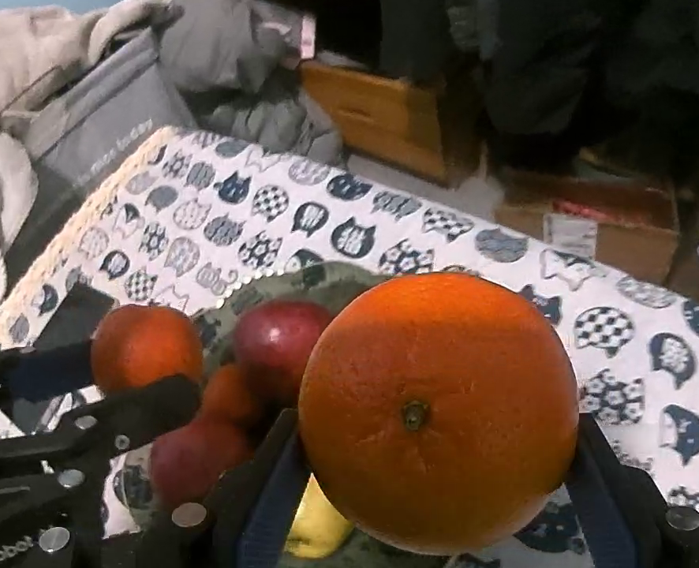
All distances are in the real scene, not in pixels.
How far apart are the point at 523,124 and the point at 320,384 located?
484 mm

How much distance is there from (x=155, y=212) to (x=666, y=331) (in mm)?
472

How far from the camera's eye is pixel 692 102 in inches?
16.24

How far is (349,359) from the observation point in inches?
3.78

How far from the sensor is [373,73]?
831 millimetres

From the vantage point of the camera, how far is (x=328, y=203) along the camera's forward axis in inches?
16.33

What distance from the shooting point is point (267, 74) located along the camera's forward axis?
31.41 inches

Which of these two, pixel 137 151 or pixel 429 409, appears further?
pixel 137 151

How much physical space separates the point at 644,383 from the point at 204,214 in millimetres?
403

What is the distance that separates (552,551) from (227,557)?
218 mm

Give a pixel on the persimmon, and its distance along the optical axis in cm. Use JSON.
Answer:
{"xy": [145, 350], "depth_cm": 15.8}

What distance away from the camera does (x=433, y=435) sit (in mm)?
84

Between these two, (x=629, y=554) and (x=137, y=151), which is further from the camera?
(x=137, y=151)

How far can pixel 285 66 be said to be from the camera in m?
0.884

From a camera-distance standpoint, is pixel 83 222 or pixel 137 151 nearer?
pixel 83 222

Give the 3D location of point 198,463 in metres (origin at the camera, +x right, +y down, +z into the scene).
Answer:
(-0.089, 0.100, 0.256)

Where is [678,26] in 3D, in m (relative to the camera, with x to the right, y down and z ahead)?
(0.336, -0.286, 0.380)

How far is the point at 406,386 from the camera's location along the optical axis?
8.8 cm
